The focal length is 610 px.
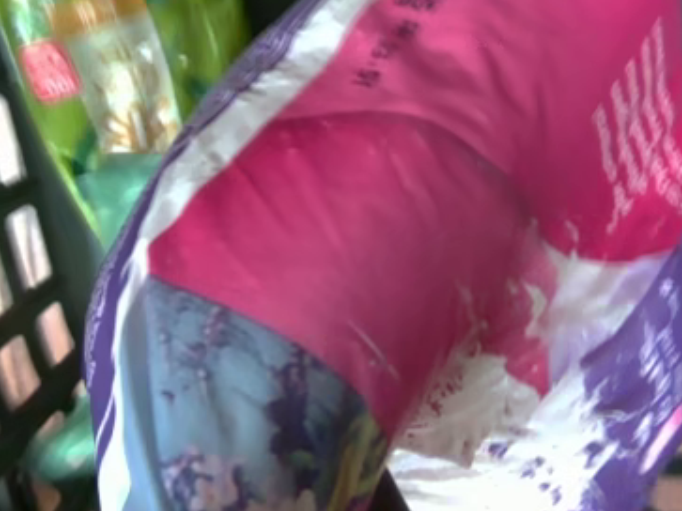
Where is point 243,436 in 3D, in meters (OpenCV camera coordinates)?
(-0.011, 0.021, 0.070)

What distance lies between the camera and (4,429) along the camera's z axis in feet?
0.560

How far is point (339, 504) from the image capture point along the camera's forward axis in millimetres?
70

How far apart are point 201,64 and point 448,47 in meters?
0.091

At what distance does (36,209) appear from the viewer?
0.190m

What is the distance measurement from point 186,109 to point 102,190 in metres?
0.034

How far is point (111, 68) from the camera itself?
0.514 feet

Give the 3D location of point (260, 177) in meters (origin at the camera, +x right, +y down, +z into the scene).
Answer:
(-0.011, -0.010, 0.082)

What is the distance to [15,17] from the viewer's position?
14.6 cm

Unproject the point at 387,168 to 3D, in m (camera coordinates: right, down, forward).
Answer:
(0.006, -0.012, 0.087)

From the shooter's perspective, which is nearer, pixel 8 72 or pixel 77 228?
pixel 8 72

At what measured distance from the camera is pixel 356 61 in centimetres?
8.6

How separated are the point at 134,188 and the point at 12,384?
7.2cm

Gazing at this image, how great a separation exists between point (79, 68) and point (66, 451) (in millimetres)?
118

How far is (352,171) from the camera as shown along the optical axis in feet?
0.278

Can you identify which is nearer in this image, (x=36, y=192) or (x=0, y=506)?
(x=0, y=506)

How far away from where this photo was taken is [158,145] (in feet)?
0.545

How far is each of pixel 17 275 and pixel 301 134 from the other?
13.7 cm

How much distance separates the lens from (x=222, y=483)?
0.223 feet

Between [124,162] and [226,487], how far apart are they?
11.9cm
